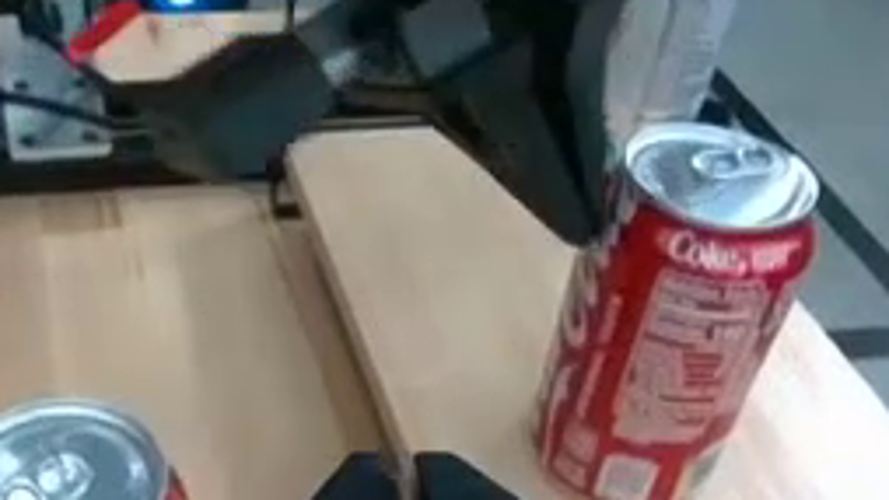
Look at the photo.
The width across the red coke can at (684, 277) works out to 6.3 cm.
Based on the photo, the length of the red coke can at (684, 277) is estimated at 13.1 cm.
